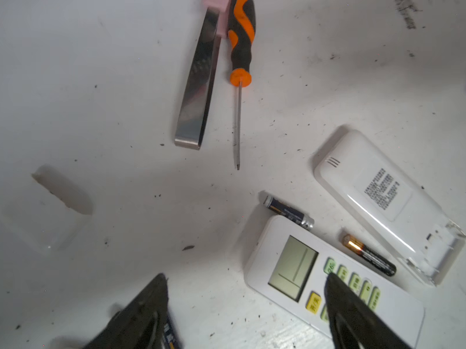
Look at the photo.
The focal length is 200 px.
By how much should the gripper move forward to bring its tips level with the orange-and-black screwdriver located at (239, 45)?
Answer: 13.8 cm.
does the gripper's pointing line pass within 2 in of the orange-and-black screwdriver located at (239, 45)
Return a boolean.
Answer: False
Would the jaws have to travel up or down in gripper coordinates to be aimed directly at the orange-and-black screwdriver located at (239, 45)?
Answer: Up.
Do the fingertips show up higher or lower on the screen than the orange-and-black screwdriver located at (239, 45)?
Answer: Lower.
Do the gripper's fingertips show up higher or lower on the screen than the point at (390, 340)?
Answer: Higher.
